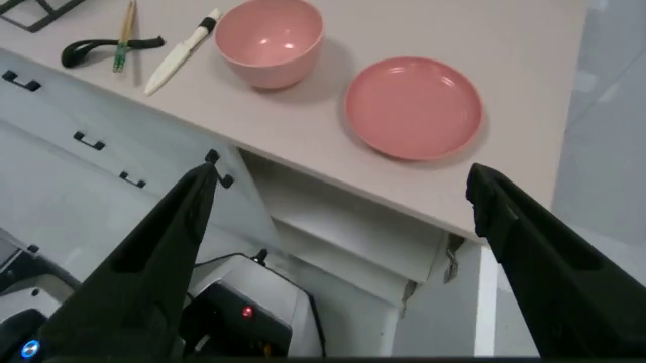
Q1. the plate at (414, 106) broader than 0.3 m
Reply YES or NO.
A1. NO

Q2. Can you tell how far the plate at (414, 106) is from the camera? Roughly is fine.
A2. ~0.42 m

